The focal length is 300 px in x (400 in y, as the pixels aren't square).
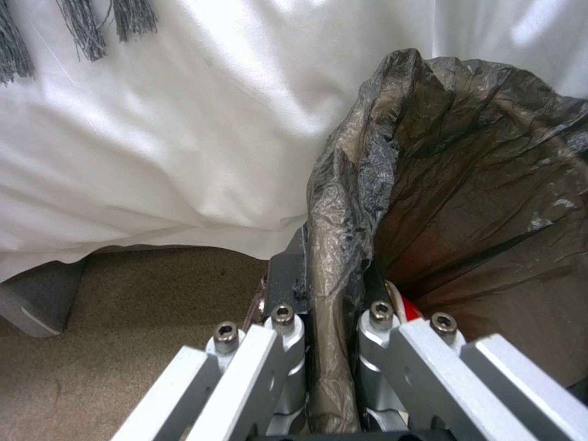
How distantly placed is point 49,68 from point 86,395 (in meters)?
0.468

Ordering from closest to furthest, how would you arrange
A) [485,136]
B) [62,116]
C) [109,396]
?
[485,136] < [62,116] < [109,396]

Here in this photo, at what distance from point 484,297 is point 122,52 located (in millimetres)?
278

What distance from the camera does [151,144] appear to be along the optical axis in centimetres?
24.6

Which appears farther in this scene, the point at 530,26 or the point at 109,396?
the point at 109,396

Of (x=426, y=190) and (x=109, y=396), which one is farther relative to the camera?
(x=109, y=396)

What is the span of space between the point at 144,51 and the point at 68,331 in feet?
1.804

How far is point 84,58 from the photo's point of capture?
20.3cm

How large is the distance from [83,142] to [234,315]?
0.379 meters

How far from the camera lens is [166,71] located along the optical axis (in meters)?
0.209

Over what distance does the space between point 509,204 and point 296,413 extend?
174mm

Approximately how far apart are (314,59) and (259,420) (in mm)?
173

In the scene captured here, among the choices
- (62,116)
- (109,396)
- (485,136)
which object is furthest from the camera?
(109,396)

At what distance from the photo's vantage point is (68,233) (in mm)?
320

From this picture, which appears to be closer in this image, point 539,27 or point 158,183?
point 539,27

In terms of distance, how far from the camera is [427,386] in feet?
0.242

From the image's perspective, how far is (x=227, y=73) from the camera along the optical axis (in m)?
0.206

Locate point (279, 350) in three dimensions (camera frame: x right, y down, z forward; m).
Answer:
(-0.004, 0.028, 0.087)

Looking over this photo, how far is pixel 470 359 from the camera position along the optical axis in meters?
0.080

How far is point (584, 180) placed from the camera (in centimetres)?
16.8

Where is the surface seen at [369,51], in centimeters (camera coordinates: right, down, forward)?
(5.1, -8.6, 19.7)

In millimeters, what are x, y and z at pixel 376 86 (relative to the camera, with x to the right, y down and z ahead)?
(40, -49, 141)

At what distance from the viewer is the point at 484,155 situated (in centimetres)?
18.2
